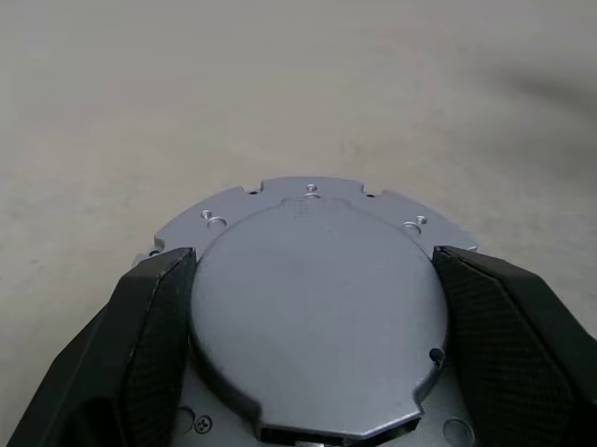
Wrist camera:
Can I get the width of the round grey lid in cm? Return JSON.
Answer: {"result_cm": 4.8}
